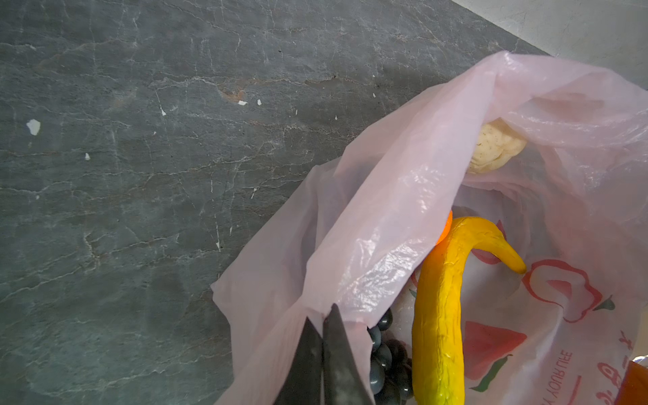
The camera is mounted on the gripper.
Identify the one closer to the camera: the spot at pixel (x=169, y=41) or the spot at pixel (x=474, y=214). The spot at pixel (x=169, y=41).
Which is closer to where the photo was taken from, the spot at pixel (x=529, y=24) or the spot at pixel (x=569, y=252)? The spot at pixel (x=569, y=252).
Looking from the camera, how much further away is the spot at pixel (x=212, y=74) than the spot at pixel (x=307, y=364), in cm? ~12.8 centimetres.
23 centimetres — is the spot at pixel (x=149, y=236) closer than that to the camera? (Y/N) Y.
